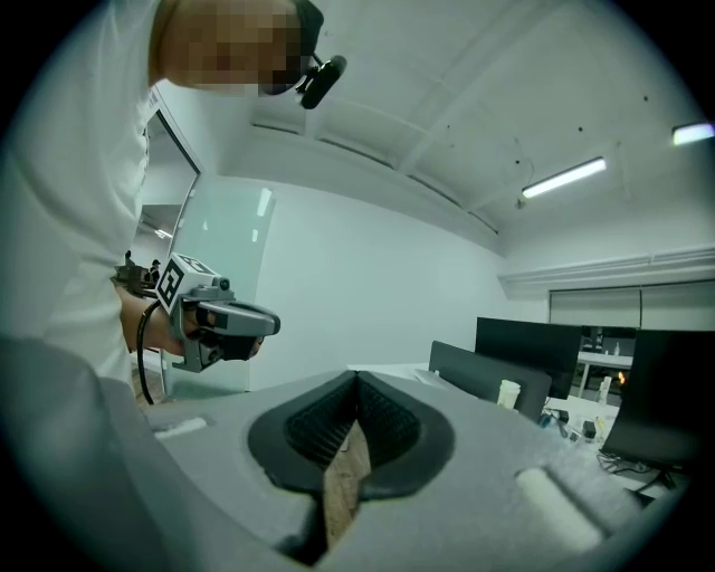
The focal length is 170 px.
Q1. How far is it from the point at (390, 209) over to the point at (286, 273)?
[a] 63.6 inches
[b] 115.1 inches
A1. [a] 63.6 inches

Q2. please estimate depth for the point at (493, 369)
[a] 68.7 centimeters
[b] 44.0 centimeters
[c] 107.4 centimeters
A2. [a] 68.7 centimeters

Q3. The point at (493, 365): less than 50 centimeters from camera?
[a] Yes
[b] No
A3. [b] No

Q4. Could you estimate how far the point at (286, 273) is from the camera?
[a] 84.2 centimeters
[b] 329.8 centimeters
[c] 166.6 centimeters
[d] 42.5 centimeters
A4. [c] 166.6 centimeters

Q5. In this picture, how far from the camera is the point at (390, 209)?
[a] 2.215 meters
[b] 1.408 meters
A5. [a] 2.215 meters

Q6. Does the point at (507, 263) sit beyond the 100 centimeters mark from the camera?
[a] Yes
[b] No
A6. [a] Yes

